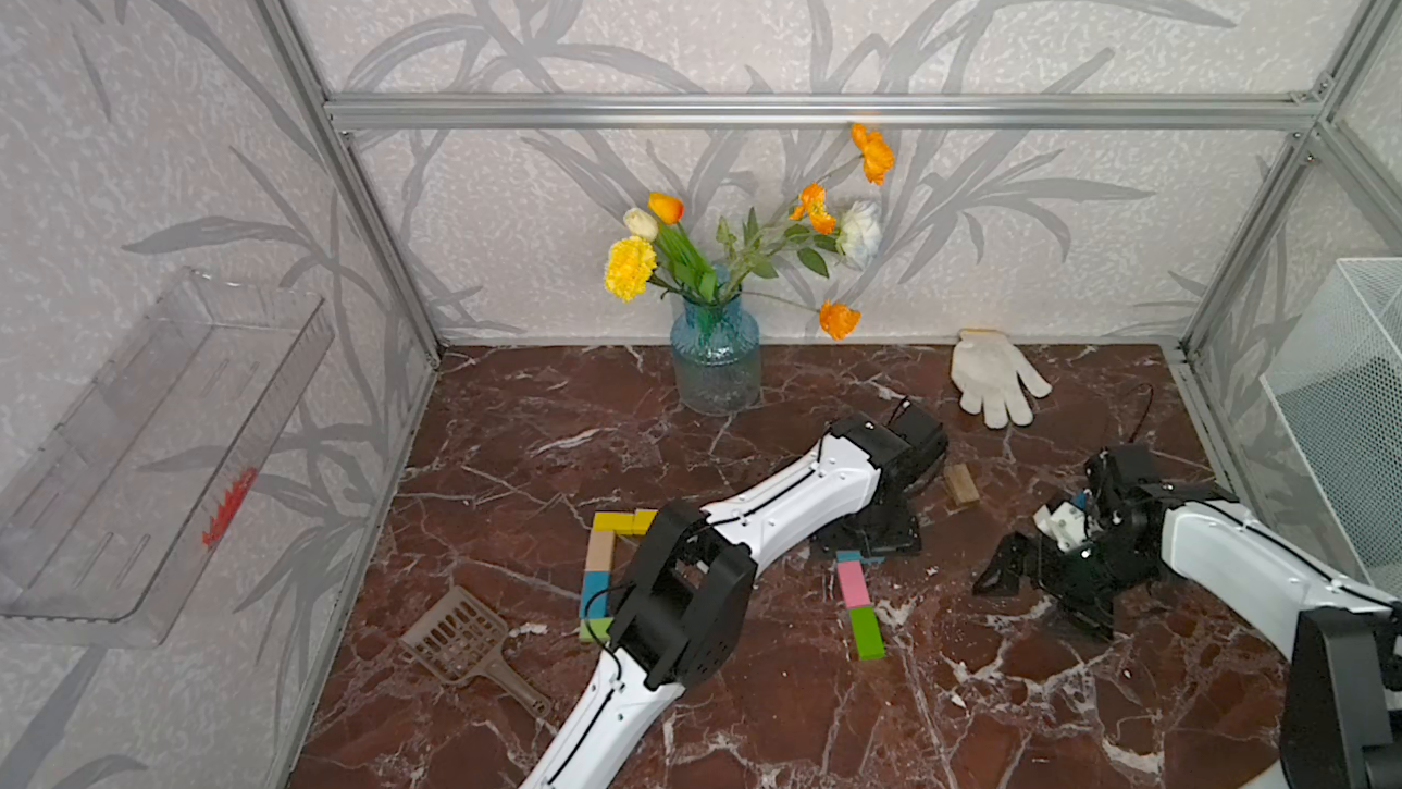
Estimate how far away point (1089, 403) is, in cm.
117.0
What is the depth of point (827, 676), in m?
0.91
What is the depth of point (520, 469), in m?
1.09
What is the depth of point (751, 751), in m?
0.85
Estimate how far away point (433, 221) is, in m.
1.10
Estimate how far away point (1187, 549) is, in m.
0.64
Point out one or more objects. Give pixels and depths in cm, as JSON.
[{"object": "blue glass vase", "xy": [719, 336], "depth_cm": 111.0}, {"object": "artificial flower bouquet", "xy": [661, 250], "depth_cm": 101.7}, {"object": "white work glove", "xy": [991, 378], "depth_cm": 118.6}, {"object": "brown wooden block", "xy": [963, 490], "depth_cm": 105.2}]
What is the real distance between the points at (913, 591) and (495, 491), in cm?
56.1
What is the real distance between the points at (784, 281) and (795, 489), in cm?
57.3
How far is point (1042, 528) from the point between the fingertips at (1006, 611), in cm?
10.0
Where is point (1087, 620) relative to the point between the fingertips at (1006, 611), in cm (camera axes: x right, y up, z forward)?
5.8, 1.0, -8.1
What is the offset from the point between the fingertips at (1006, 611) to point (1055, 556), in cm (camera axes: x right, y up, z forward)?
3.1, 7.3, -6.8
